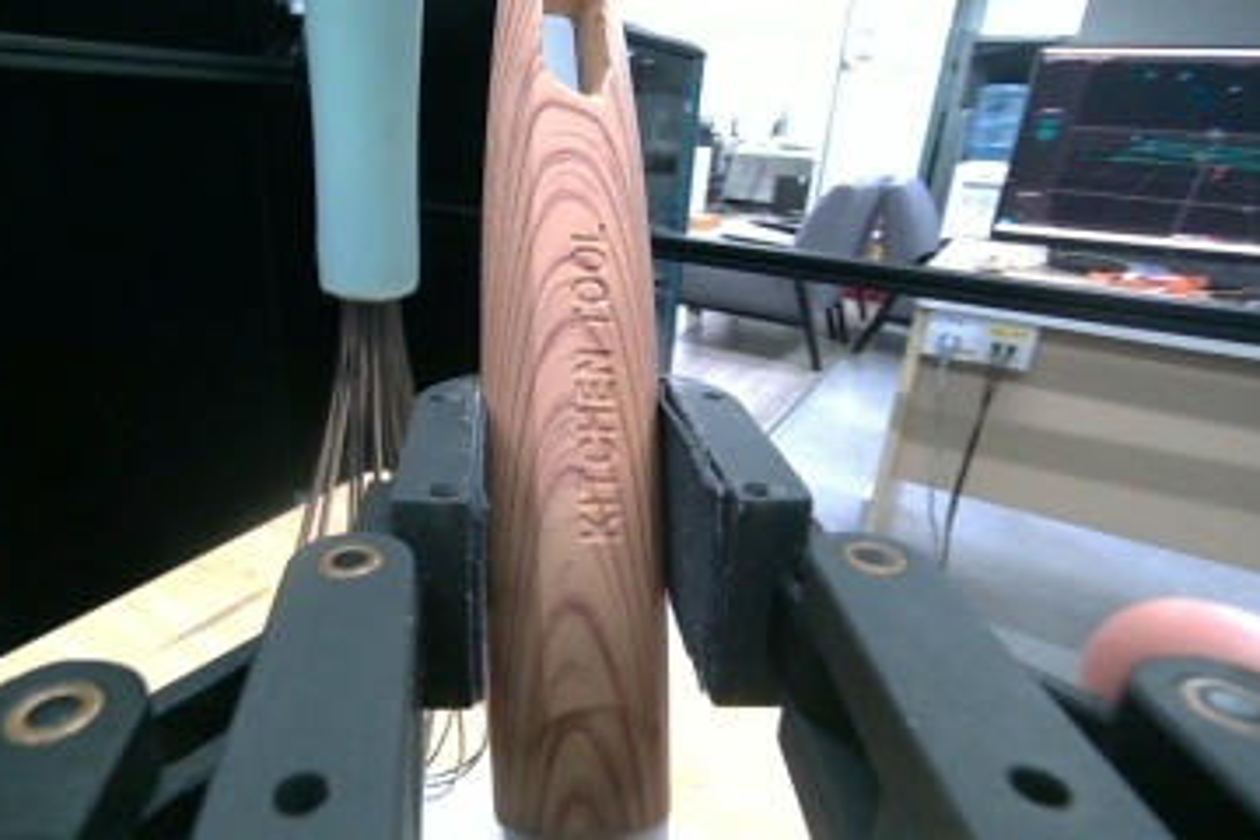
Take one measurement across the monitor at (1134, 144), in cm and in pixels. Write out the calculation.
Real size ≈ 35.3 cm
Edge pixels: (1132, 248), (1136, 49)
Apparent size = √((1136 - 1132)² + (248 - 49)²) = 199 px
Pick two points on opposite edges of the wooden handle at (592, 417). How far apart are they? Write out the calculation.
Real size ≈ 2.0 cm
Edge pixels: (488, 419), (653, 416)
Apparent size = √((653 - 488)² + (419 - 416)²) = 165 px
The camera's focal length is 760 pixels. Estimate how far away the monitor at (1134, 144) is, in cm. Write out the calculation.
Depth = focal length × real size / apparent size = 760 × 35.3 / 199 = 134.8 cm
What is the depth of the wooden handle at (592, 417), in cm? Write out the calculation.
Depth = focal length × real size / apparent size = 760 × 2.0 / 165 = 9.2 cm
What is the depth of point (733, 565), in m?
0.076
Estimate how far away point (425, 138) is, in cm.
139.8
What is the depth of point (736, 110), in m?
4.626
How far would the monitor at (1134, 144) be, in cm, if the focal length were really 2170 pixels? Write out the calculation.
Depth = focal length × real size / apparent size = 2170 × 35.3 / 199 = 384.9 cm
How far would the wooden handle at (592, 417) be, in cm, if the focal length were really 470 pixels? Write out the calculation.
Depth = focal length × real size / apparent size = 470 × 2.0 / 165 = 5.7 cm
